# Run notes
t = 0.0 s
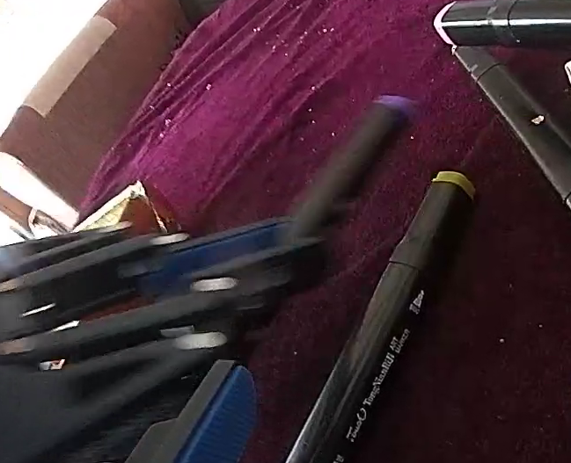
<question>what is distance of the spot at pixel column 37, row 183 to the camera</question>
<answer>Around 1.385 meters.</answer>
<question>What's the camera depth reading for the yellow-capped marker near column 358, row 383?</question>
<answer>Around 0.149 meters.</answer>
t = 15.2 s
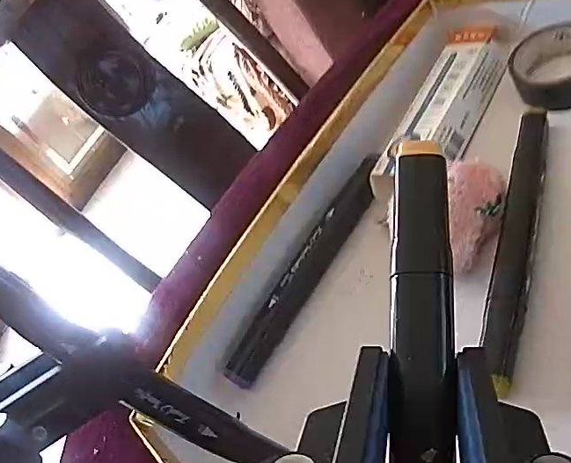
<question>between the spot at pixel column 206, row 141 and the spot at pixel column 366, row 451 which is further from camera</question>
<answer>The spot at pixel column 206, row 141.</answer>
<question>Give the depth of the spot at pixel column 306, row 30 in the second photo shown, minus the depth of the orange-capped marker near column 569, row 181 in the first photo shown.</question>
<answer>1.235 meters.</answer>
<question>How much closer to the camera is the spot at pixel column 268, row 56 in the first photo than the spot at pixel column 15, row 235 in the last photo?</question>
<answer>2.316 meters.</answer>
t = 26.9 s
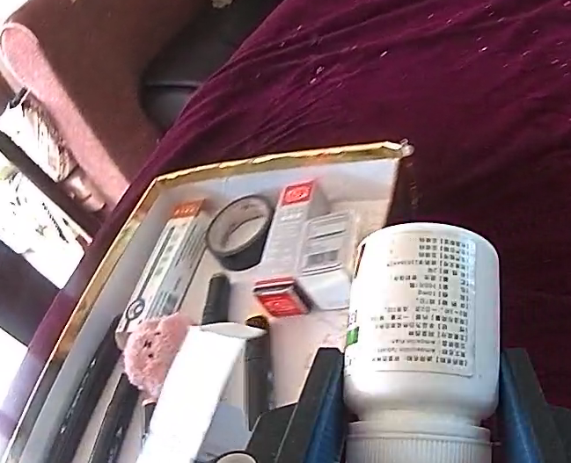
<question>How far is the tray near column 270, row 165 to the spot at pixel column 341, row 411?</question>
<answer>Around 0.301 meters.</answer>
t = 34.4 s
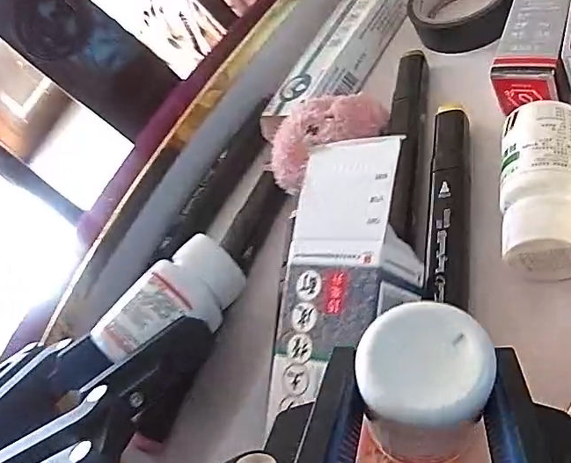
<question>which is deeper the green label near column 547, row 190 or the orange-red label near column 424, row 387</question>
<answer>The green label.</answer>
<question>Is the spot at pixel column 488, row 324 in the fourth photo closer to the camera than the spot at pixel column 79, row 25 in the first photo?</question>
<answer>Yes.</answer>
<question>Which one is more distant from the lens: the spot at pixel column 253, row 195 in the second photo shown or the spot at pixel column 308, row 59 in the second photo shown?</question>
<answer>The spot at pixel column 308, row 59 in the second photo shown.</answer>
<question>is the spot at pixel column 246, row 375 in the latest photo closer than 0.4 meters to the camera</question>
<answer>Yes.</answer>
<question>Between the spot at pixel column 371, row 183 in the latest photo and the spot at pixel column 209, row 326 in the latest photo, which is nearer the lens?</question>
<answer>The spot at pixel column 371, row 183 in the latest photo.</answer>
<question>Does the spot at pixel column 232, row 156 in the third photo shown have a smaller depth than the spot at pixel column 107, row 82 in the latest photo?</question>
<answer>Yes.</answer>
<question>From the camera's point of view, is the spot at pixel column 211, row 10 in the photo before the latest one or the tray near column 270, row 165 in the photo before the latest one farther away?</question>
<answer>The spot at pixel column 211, row 10 in the photo before the latest one.</answer>
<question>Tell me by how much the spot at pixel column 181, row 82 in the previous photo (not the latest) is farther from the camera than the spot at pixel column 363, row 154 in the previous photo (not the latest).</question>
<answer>Around 1.048 meters.</answer>
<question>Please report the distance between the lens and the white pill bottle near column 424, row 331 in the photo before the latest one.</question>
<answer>Around 0.098 meters.</answer>
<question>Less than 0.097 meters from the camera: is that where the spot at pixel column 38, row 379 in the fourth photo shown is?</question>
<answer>No.</answer>
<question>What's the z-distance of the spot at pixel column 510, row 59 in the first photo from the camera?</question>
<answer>Around 0.196 meters.</answer>
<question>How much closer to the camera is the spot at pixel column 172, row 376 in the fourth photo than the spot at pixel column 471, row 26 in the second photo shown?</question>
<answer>0.124 meters.</answer>
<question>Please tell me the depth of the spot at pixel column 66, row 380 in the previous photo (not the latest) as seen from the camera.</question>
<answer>Around 0.361 meters.</answer>
